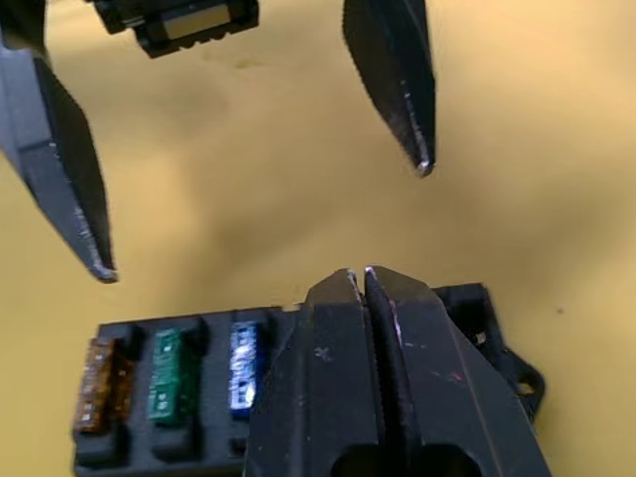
- Which has more distance from the camera: the surface at (35, 90) or the surface at (118, 23)?
[a] the surface at (35, 90) [b] the surface at (118, 23)
- [b]
- Which has more distance from the camera: the surface at (74, 177) or the surface at (285, 229)?
[a] the surface at (74, 177) [b] the surface at (285, 229)
- [b]
- Which has more distance from the camera: the surface at (224, 217) or the surface at (345, 28)?
[a] the surface at (345, 28) [b] the surface at (224, 217)
- [b]
- Camera distance of the surface at (389, 70)?
[a] 22.3 cm [b] 12.3 cm
- [b]
- What distance separates the surface at (118, 23) from the surface at (74, 177)?
[a] 54.0 cm [b] 24.8 cm [c] 5.2 cm [d] 11.4 cm
- [c]
